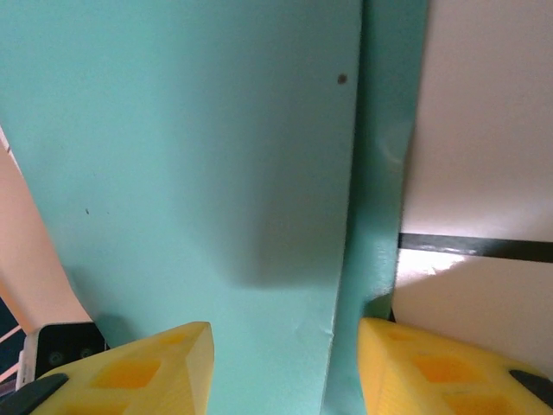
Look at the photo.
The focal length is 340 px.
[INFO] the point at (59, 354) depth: 21.3 centimetres
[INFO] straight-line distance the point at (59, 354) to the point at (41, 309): 46.8 centimetres
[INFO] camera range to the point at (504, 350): 7.0 centimetres
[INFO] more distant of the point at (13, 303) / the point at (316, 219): the point at (13, 303)
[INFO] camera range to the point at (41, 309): 58.8 centimetres
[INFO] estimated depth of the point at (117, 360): 7.0 centimetres
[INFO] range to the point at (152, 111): 11.5 centimetres
